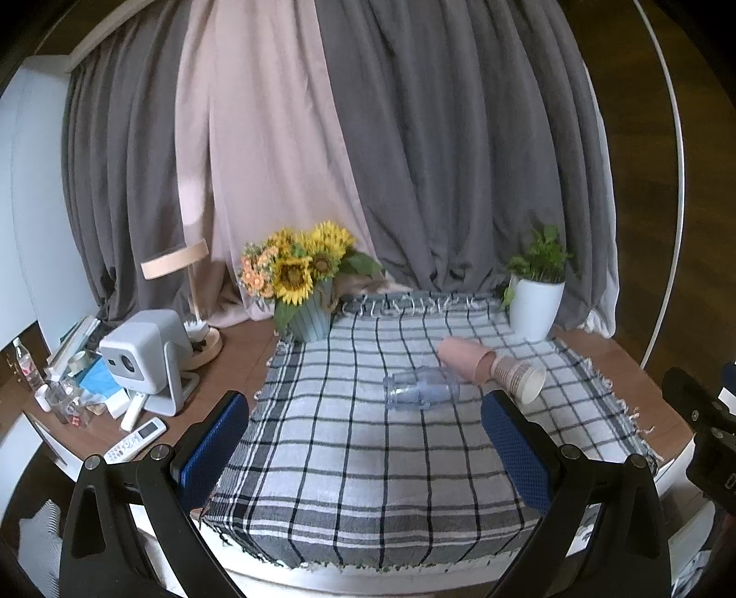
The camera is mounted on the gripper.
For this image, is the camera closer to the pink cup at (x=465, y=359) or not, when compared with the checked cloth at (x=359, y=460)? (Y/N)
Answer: N.
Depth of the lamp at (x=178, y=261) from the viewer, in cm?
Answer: 49.8 cm.
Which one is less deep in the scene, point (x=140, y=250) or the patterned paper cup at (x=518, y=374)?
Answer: The patterned paper cup at (x=518, y=374).
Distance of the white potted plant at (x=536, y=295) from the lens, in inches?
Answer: 21.2 in.
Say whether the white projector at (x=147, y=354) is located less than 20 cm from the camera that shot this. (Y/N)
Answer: N.
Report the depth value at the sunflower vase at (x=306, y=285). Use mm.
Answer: 525 mm.
